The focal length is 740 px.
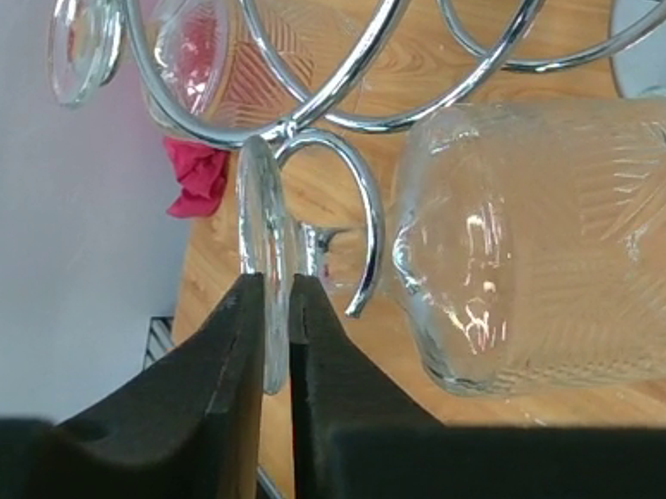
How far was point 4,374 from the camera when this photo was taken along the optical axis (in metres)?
0.855

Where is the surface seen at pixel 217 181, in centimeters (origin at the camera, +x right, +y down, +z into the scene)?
(-11.9, -7.1, 75.6)

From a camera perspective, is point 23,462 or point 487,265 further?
point 487,265

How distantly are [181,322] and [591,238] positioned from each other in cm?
73.4

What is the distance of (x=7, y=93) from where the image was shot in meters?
0.740

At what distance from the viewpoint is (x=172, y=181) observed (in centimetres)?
87.1

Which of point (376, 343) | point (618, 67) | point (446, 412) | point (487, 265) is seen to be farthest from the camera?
point (376, 343)

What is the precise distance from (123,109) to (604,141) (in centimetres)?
71.7

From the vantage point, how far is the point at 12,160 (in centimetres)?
76.8

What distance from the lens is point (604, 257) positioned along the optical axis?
6.22 inches

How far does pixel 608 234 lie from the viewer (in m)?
0.158

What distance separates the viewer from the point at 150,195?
86.4cm

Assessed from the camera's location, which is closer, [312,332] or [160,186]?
[312,332]

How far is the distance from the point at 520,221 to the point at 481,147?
0.019m

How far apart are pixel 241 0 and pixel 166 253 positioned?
2.181 ft

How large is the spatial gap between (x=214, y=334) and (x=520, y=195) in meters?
0.078

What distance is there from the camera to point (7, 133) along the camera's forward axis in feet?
2.476

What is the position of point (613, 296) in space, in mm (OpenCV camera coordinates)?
(59, 10, 159)

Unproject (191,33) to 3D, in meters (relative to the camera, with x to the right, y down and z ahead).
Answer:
(-0.054, -0.083, 0.277)

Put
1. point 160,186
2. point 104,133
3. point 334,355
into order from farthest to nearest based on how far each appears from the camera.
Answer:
point 160,186
point 104,133
point 334,355

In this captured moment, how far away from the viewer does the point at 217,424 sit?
75mm

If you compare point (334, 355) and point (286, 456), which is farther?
point (334, 355)

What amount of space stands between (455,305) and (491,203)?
2.3cm
